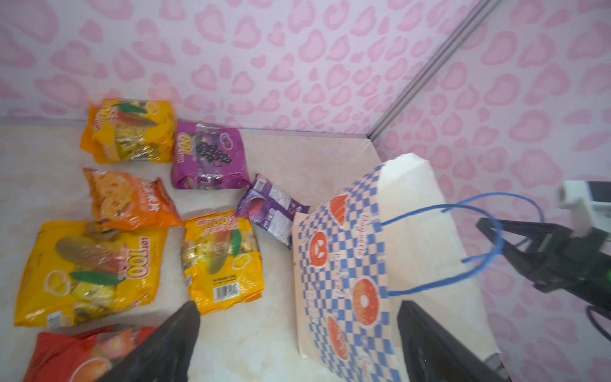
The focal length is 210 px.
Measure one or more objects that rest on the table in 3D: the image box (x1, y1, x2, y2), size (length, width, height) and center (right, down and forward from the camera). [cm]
yellow mango snack packet: [83, 168, 183, 230]; [10.9, 10.9, 9.9]; [-30.3, 2.3, 37.9] cm
yellow mango snack packet: [81, 99, 177, 164]; [16.0, 12.5, 6.3]; [-37.3, -11.7, 45.5] cm
small dark purple packet: [171, 121, 249, 190]; [15.4, 13.3, 6.9]; [-22.1, -6.5, 49.7] cm

